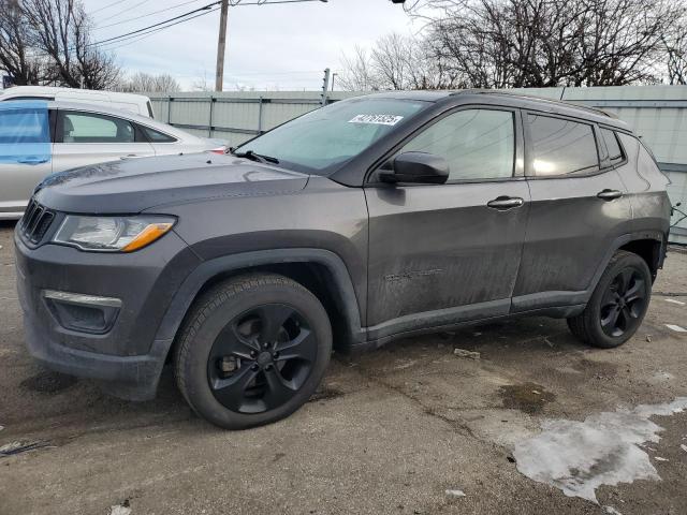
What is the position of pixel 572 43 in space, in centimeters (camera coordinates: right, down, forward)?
(789, -738, 1942)

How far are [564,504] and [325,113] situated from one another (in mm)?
2692

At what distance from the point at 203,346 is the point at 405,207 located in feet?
3.98

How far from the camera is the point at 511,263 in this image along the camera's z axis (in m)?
3.36

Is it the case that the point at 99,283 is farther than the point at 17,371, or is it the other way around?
the point at 17,371

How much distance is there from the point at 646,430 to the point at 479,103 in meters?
2.02

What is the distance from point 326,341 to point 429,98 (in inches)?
61.1

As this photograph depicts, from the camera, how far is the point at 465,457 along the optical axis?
103 inches

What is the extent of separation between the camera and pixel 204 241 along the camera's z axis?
2.38m

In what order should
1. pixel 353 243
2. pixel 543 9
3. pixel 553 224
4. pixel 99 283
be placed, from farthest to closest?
pixel 543 9 > pixel 553 224 > pixel 353 243 > pixel 99 283

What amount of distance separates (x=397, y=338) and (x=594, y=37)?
2009 centimetres

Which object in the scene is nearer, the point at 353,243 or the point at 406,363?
the point at 353,243

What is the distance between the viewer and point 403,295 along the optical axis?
3002mm

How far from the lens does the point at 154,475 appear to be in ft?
7.63

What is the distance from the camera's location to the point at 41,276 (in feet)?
7.76

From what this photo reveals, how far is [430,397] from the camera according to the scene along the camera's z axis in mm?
3209

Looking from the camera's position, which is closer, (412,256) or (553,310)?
(412,256)

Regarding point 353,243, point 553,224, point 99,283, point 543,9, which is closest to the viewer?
point 99,283

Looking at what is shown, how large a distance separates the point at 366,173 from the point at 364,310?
70cm

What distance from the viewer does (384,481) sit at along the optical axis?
2.38m

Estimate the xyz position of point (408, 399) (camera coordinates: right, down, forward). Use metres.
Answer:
(0.36, 0.80, 3.16)

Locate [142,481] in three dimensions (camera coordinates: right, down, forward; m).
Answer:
(-0.81, 0.91, 2.28)

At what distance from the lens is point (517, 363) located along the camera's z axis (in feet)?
12.6
